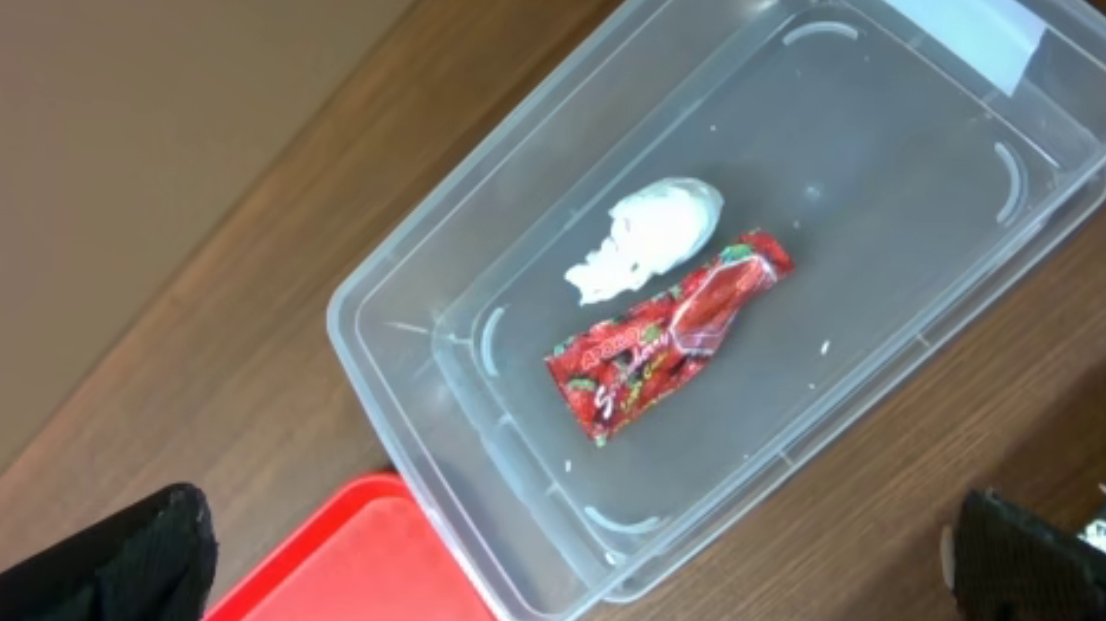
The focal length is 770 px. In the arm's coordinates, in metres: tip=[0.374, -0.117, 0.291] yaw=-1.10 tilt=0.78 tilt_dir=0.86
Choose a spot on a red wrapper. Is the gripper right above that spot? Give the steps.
Red wrapper: at (671, 333)
Going straight down, the gripper lands at: (805, 479)
Gap right in the image ≈ -0.059 m
Gap up in the image ≈ 0.071 m
Image right, in the arm's axes = (cos(yaw), sin(yaw)) = (cos(-1.10), sin(-1.10)) = (0.454, -0.891)
Image up, in the arm's axes = (-sin(yaw), cos(yaw)) = (0.891, 0.454)
Move = gap right · image right + gap up · image up = -0.059 · (0.454, -0.891) + 0.071 · (0.891, 0.454) = (0.036, 0.085) m
New position = tip + move = (0.374, -0.117) + (0.036, 0.085) = (0.410, -0.032) m
Length of the move = √(0.036² + 0.085²) = 0.092 m
Lined up (within 0.02 m)? 0.092 ≥ 0.02, so no
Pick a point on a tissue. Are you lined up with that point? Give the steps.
Tissue: at (647, 238)
Going straight down, the gripper lands at: (805, 479)
Gap right in the image ≈ -0.067 m
Gap up in the image ≈ 0.117 m
Image right, in the arm's axes = (cos(yaw), sin(yaw)) = (cos(-1.10), sin(-1.10)) = (0.454, -0.891)
Image up, in the arm's axes = (-sin(yaw), cos(yaw)) = (0.891, 0.454)
Move = gap right · image right + gap up · image up = -0.067 · (0.454, -0.891) + 0.117 · (0.891, 0.454) = (0.074, 0.113) m
New position = tip + move = (0.374, -0.117) + (0.074, 0.113) = (0.448, -0.004) m
Length of the move = √(0.074² + 0.113²) = 0.135 m
Lined up (within 0.02 m)? 0.135 ≥ 0.02, so no
